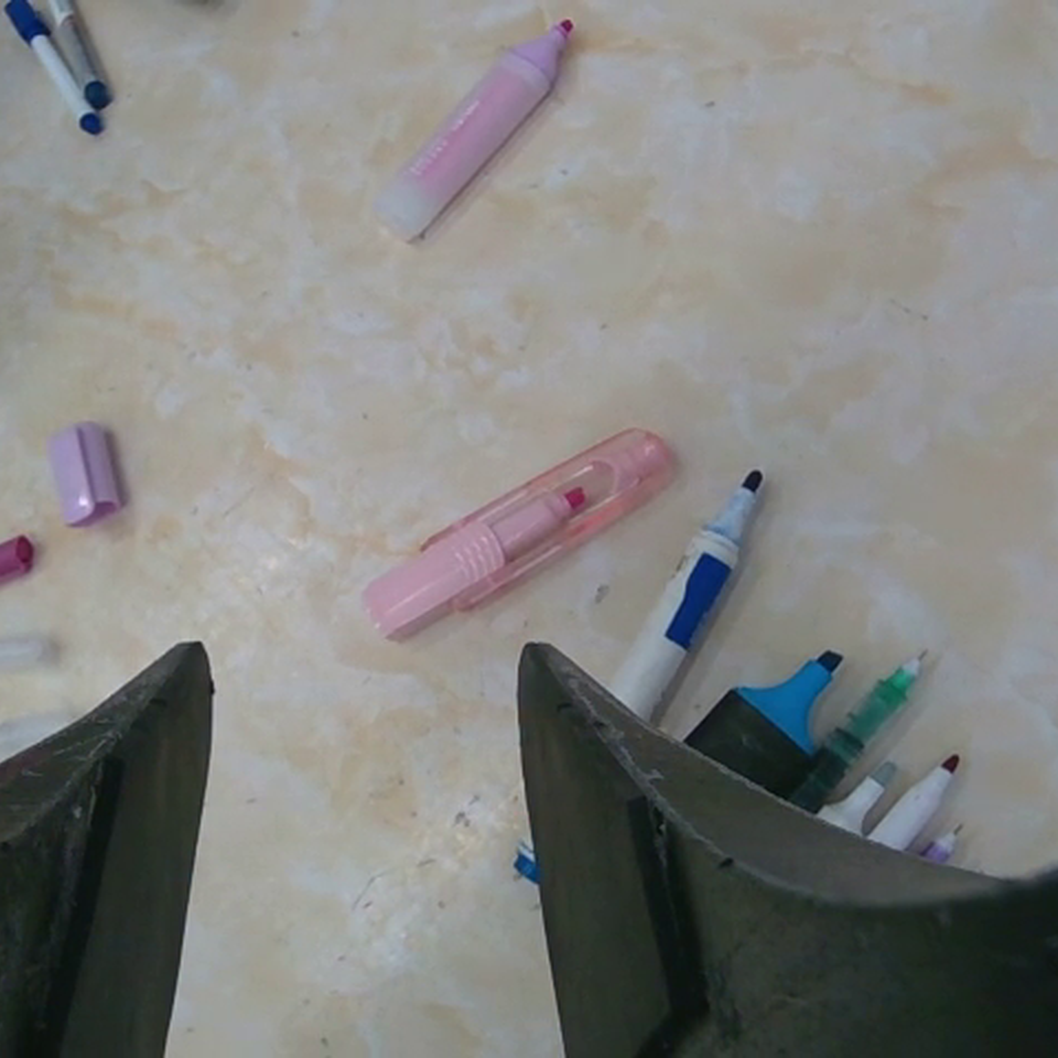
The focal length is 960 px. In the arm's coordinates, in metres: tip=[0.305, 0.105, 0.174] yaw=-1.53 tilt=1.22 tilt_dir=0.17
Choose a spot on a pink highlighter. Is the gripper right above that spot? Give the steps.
Pink highlighter: at (516, 536)
Spot straight below the gripper: (549, 765)
Offset right in the image ≈ -0.004 m
Offset up in the image ≈ 0.071 m
Image right, in the arm's axes = (cos(yaw), sin(yaw)) = (cos(-1.53), sin(-1.53)) = (0.041, -0.999)
Image up, in the arm's axes = (-sin(yaw), cos(yaw)) = (0.999, 0.041)
Move = offset right × image right + offset up × image up = -0.004 × (0.041, -0.999) + 0.071 × (0.999, 0.041) = (0.071, 0.007) m
Target = tip + move = (0.305, 0.105) + (0.071, 0.007) = (0.376, 0.112) m
Distance to move = √(0.071² + 0.007²) = 0.071 m
Lined up (within 0.02 m)? 0.071 ≥ 0.02, so no
